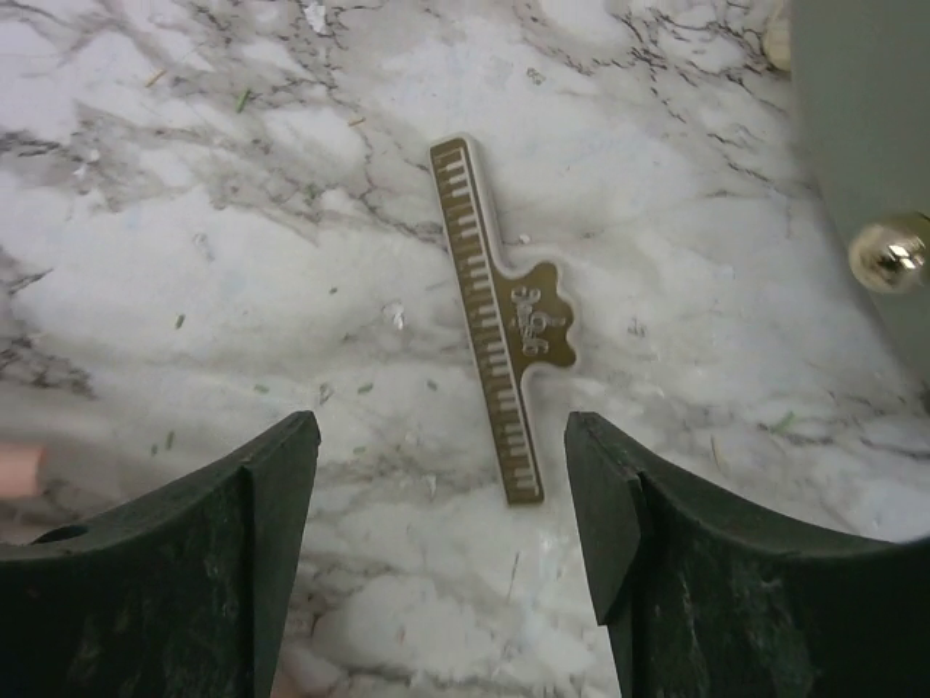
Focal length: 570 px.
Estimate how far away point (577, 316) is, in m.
0.208
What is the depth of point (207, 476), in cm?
9.9
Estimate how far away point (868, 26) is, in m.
0.146
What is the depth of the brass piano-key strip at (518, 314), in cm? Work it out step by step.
Actual span ≈ 4.1 cm
Endpoints: (468, 327), (568, 303)
Apparent span = √((568 - 468)² + (327 - 303)²) = 103 px
Depth = focal length · actual span / apparent span = 570 · 4.1 / 103 = 22.7 cm
